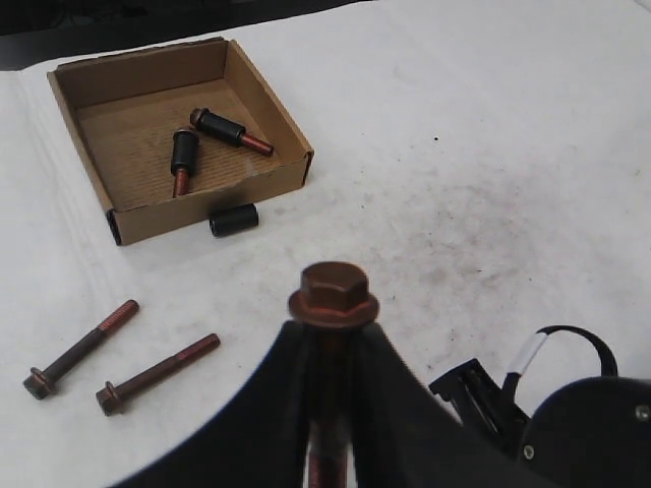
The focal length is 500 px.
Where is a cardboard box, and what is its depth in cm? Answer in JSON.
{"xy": [193, 203], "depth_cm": 35.2}
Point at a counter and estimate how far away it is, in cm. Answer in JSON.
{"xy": [488, 153], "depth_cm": 47.3}
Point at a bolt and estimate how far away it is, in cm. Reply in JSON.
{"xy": [333, 295], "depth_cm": 10.7}
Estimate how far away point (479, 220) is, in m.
0.420
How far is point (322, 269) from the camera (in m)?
0.112
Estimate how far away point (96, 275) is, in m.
0.336
